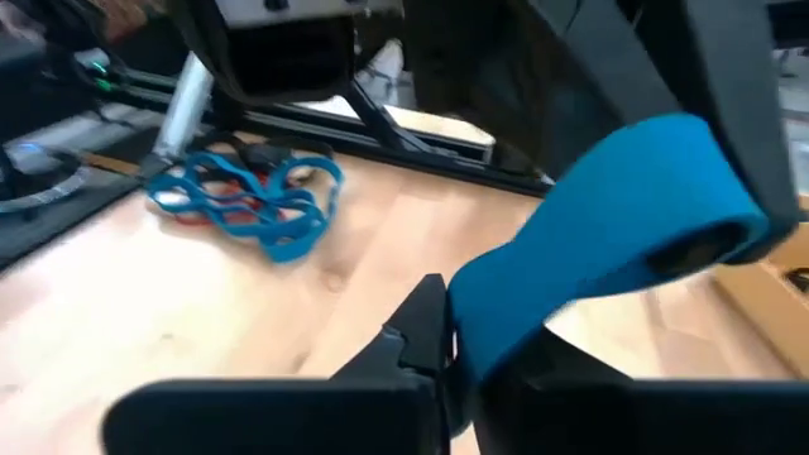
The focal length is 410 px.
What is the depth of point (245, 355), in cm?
26.1
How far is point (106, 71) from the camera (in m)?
0.578
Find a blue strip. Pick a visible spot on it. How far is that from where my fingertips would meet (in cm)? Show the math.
Where the fingertips would meet: pixel (443, 297), depth ≈ 10.9 cm
Blue strip: pixel (652, 188), depth ≈ 5.6 cm
Ahead = object depth - fingertip depth = 5.6 - 10.9 = -5.3 cm
Right of the fingertips ≈ 2.4 cm
Down from the fingertips ≈ -2.4 cm
Distance = sqrt(ahead^2 + right^2 + down^2) = sqrt((-5.3)^2 + 2.4^2 + (-2.4)^2) = 6.3 cm
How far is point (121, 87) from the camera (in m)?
0.558
